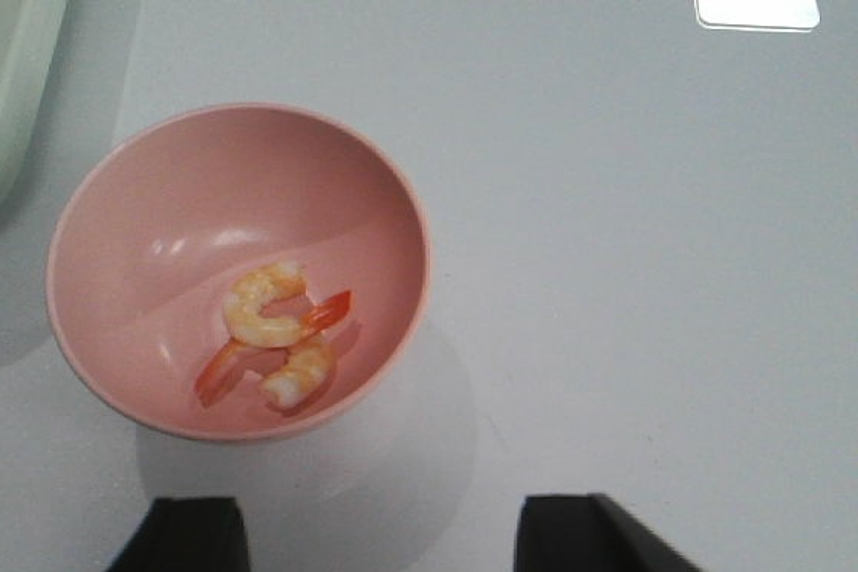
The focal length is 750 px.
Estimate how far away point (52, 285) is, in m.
0.260
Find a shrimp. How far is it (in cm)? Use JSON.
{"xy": [279, 282], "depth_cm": 31.1}
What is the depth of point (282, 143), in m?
0.301
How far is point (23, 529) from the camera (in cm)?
29.0
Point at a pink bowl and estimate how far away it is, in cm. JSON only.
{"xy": [221, 191], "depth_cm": 31.2}
